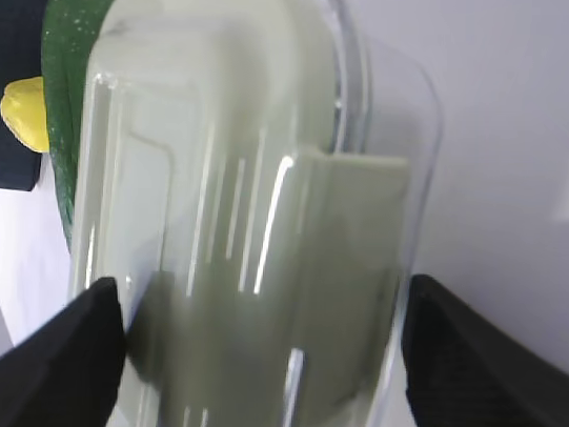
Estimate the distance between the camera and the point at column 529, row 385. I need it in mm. 77 millimetres
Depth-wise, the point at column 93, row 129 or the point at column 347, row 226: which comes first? the point at column 347, row 226
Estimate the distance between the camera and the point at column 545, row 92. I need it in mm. 104 millimetres
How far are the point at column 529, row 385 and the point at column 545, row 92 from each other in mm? 58 millimetres
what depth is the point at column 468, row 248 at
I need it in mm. 118 millimetres
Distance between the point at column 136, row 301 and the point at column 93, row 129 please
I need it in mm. 51 millimetres
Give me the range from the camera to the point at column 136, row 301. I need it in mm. 120 millimetres
